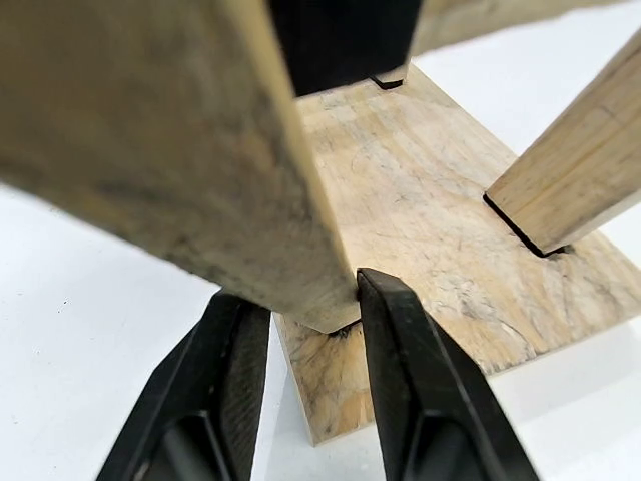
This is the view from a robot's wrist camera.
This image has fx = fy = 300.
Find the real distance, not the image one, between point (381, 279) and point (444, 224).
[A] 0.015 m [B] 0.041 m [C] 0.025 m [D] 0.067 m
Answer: D
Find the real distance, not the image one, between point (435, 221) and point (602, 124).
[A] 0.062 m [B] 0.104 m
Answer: A
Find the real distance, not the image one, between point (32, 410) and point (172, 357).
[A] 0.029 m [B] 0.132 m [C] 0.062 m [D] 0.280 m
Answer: B
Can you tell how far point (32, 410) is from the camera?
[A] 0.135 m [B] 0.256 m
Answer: A
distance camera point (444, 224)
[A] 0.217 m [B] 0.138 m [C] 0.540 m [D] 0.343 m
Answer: B
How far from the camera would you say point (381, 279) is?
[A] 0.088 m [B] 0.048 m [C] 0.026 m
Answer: A
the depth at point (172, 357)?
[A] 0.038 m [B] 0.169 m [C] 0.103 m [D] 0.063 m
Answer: D
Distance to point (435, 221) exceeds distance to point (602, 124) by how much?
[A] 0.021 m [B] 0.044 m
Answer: B
